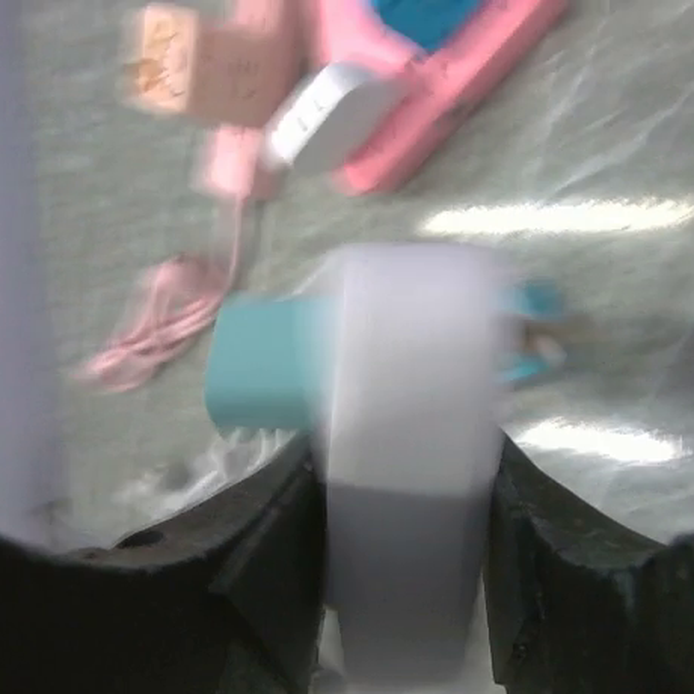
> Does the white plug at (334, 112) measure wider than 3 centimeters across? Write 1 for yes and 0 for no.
1
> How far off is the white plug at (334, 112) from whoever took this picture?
27.4 centimeters, roughly.
